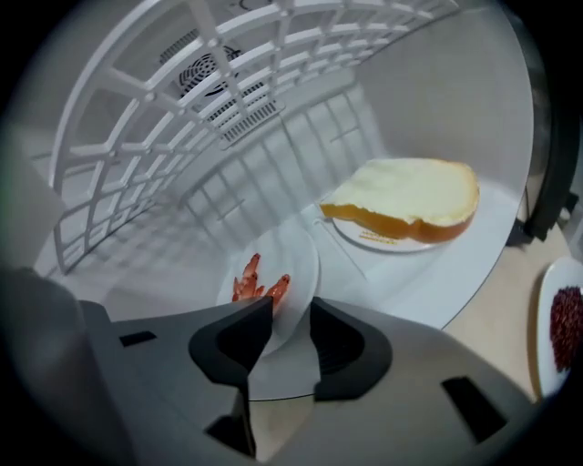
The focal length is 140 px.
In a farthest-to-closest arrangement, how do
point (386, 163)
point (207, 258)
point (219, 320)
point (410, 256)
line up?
1. point (207, 258)
2. point (386, 163)
3. point (410, 256)
4. point (219, 320)

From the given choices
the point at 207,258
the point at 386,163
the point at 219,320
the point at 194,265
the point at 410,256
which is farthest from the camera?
the point at 207,258

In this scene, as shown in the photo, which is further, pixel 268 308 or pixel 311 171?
pixel 311 171

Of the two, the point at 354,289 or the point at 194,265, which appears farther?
the point at 194,265

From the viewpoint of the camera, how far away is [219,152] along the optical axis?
15.8 centimetres

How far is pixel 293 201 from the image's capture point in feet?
0.691

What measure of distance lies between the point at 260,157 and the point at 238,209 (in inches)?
3.25

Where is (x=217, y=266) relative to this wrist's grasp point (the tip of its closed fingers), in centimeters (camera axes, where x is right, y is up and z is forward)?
(-11.6, -0.5, 10.3)

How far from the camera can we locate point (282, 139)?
16.6cm

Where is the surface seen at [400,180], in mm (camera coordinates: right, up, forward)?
(101, 47, 104)

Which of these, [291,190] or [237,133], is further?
[291,190]

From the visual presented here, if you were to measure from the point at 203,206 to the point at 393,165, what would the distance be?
259 millimetres

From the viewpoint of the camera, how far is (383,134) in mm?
168

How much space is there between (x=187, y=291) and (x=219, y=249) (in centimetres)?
9.4

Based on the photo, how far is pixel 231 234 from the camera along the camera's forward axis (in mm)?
216

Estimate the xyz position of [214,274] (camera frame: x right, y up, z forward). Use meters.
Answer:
(-0.121, -0.067, 0.196)

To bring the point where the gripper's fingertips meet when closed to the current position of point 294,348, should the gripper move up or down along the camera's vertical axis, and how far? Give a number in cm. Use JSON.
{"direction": "down", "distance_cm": 5.1}

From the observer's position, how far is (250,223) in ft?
0.703

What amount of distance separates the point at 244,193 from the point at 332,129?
15.9cm

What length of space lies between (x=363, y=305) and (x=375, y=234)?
59 mm

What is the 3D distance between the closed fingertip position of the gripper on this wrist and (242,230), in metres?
0.143

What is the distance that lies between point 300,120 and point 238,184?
123 millimetres

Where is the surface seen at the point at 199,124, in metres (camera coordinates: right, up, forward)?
(-0.074, 0.087, 0.082)

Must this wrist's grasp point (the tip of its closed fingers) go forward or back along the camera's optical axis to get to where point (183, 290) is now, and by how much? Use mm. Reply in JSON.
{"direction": "forward", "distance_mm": 28}

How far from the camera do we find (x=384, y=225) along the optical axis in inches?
3.66

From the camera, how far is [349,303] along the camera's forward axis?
0.095 metres

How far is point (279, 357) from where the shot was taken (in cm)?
10.3
